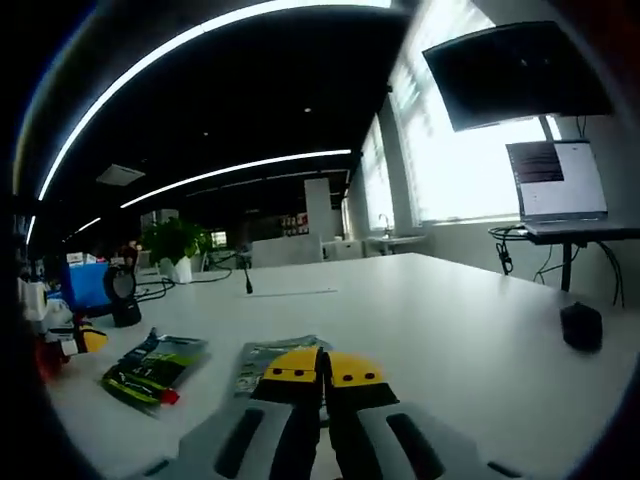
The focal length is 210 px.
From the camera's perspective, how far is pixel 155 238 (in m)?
0.691

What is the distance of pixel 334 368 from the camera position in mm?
82

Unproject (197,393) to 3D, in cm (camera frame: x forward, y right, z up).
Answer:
(14.5, -13.9, -15.2)

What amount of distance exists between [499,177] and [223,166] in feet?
14.263

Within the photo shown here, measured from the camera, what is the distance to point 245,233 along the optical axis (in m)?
4.756

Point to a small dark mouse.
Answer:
[582, 326]

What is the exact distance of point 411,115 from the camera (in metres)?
1.759

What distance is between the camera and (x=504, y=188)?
804 millimetres

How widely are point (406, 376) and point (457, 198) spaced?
1.469 m

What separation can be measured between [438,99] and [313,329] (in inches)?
71.15

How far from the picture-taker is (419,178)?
1.877m

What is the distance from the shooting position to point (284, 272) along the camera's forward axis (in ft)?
2.928

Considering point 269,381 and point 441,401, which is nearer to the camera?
point 269,381

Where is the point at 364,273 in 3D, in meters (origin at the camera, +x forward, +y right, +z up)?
(0.702, 0.110, -0.091)

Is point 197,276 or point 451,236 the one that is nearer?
point 197,276

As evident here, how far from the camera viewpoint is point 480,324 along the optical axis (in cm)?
23.0

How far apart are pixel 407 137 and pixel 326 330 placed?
7.492 ft

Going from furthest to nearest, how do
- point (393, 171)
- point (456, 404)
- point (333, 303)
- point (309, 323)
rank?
point (393, 171), point (333, 303), point (309, 323), point (456, 404)
